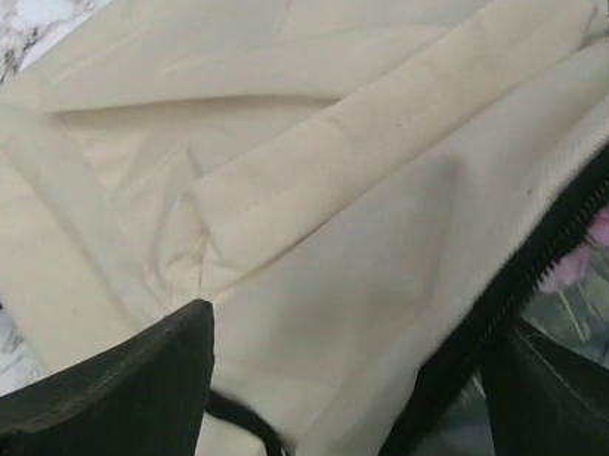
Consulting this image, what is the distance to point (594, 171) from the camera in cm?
12.4

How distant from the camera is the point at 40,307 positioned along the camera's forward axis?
320mm

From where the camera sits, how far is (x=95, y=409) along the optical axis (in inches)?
3.54

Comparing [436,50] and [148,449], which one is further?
[436,50]

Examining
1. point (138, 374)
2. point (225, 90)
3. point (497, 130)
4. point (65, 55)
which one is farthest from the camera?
point (65, 55)

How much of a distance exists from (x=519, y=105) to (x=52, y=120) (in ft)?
0.842

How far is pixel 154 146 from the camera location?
12.59 inches

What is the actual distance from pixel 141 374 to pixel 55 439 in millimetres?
27

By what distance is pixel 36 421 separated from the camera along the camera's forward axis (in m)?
0.078

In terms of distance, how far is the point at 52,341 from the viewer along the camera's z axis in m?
0.315

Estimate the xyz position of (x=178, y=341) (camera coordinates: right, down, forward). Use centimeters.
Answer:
(-2.6, 2.4, 12.6)

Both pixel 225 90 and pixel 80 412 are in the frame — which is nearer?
pixel 80 412

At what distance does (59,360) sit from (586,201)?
276 millimetres

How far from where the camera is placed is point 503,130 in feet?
0.746

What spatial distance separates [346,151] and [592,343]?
0.139 meters

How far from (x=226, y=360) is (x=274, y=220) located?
64 mm

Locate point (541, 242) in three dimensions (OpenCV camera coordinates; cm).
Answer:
(5.3, 0.3, 12.4)

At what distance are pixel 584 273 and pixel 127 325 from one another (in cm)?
22.3

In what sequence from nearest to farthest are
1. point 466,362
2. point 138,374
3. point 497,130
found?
point 138,374, point 466,362, point 497,130

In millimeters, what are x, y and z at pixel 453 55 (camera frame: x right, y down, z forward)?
(66, -76, 251)

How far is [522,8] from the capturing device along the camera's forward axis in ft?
0.823

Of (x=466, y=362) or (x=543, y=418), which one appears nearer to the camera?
(x=543, y=418)

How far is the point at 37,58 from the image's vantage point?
14.57 inches
